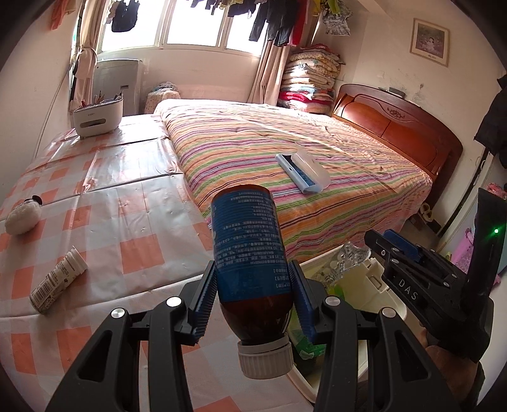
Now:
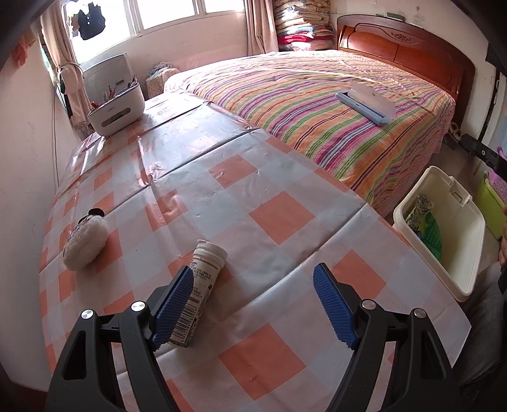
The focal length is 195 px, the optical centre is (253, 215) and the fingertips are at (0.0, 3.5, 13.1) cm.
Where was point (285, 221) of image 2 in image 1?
[140, 258]
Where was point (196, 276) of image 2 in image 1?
[59, 268]
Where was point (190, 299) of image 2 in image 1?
[50, 279]
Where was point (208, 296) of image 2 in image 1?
[64, 287]
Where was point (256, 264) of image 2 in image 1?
[103, 281]
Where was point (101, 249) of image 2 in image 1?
[31, 228]
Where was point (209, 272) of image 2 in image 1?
[68, 270]
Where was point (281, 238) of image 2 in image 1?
[128, 270]
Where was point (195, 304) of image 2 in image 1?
[52, 285]
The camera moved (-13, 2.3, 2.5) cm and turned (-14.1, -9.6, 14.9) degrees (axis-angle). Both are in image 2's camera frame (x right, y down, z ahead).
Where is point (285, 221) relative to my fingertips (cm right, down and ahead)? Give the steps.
Match in image 1: (140, 258)
Lens distortion: too large to triangulate
Estimated depth ≈ 21.8 cm
Right of the camera = (x − centre x) × depth ÷ focal length = (285 − 253) × 21.8 ÷ 195 = 3.6 cm
Down from the camera = (y − centre y) × depth ÷ focal length = (221 − 215) × 21.8 ÷ 195 = 0.7 cm
Offset = (right, down, depth) − fingertips = (3.6, 0.7, 21.8) − (0.0, 3.5, 13.1) = (3.6, -2.8, 8.7) cm
If I closed now, would that point be between the fingertips? no
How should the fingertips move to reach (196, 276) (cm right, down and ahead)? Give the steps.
Match in image 1: (59, 268)
Lens distortion: too large to triangulate
Estimated depth ≈ 15.9 cm
Right of the camera ≈ -4.9 cm
Down from the camera ≈ 5.4 cm
Offset = (right, down, depth) − fingertips = (-4.9, 5.4, 15.9) − (0.0, 3.5, 13.1) = (-4.9, 1.9, 2.8) cm
If I closed now, would that point be between the fingertips? no
